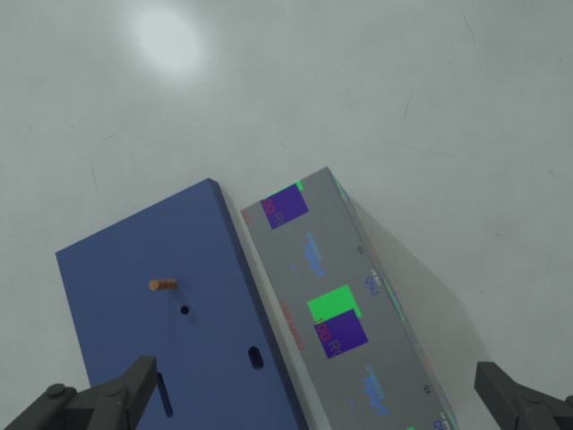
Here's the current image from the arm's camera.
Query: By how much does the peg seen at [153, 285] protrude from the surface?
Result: around 1.8 cm
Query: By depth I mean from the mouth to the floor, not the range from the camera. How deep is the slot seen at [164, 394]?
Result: around 0.6 cm
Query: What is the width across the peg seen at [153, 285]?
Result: around 0.5 cm
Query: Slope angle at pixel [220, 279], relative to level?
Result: around 0°
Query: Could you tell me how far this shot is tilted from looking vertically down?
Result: around 17°
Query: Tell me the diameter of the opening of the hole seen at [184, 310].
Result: around 0.5 cm
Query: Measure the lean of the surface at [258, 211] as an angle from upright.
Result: around 90°
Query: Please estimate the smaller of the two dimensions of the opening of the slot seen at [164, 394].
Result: around 0.4 cm
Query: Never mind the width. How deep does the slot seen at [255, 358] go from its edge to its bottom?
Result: around 0.9 cm
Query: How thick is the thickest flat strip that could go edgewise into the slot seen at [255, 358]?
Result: around 0.6 cm
